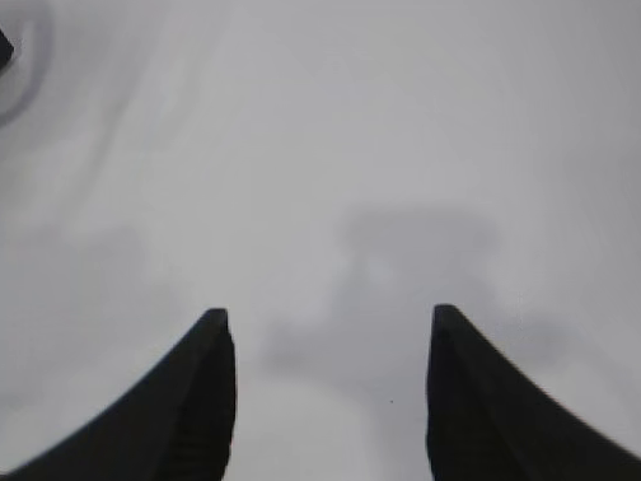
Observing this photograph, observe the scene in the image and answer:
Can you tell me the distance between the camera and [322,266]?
41.5 cm

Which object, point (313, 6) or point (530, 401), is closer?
point (530, 401)

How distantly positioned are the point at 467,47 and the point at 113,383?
0.402 meters

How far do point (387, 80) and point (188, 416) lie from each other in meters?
0.471

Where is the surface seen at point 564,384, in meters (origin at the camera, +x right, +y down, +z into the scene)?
(0.146, 0.087, 0.377)

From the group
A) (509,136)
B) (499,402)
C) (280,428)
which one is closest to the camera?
(499,402)

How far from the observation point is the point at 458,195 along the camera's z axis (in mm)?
456

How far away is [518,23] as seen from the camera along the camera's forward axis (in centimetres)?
57.6

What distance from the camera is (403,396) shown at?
0.368m

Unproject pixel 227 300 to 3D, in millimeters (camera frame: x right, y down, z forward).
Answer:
(-59, 38, 397)

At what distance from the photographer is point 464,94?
1.696 feet

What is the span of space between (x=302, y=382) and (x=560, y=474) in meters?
0.309

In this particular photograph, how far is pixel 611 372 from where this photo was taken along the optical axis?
38.4 cm

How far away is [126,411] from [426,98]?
465mm

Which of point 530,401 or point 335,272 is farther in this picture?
point 335,272

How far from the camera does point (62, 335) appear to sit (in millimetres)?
379

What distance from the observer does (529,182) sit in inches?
18.38

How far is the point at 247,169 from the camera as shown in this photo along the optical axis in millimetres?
458

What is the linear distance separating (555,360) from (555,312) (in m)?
0.034

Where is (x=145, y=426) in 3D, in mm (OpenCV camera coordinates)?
(-22, 23, 79)

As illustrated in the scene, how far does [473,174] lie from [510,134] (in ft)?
0.187

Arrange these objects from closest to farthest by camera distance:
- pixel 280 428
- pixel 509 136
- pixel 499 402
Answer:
pixel 499 402
pixel 280 428
pixel 509 136

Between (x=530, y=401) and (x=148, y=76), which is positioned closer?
(x=530, y=401)
